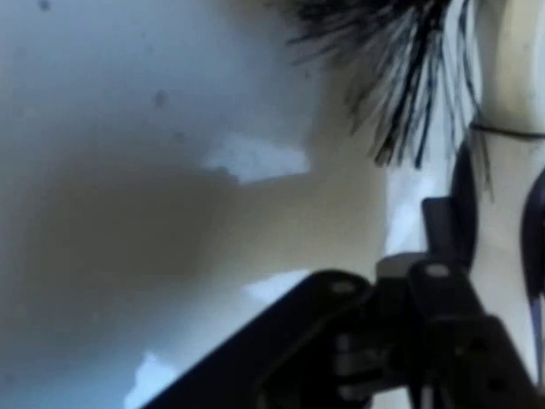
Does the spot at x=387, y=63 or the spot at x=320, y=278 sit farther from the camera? the spot at x=387, y=63
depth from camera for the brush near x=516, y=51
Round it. 6 inches
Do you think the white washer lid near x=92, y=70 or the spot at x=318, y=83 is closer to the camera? the white washer lid near x=92, y=70
